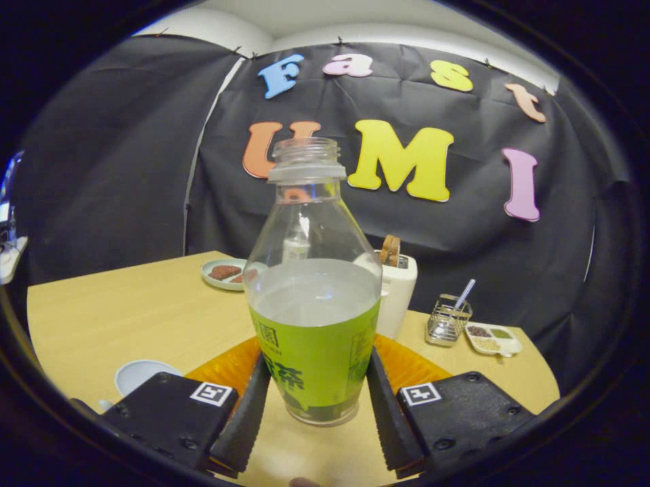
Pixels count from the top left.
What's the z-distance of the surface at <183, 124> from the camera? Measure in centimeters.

Around 72.5 cm.

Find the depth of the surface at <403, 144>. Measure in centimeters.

Around 63.5 cm.

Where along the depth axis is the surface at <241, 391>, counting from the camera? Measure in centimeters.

Around 7.2 cm.

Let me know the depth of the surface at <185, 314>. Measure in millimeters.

Around 355 mm.

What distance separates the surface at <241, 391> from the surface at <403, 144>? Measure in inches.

Around 31.2 in.

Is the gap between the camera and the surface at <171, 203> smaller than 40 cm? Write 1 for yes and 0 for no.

0

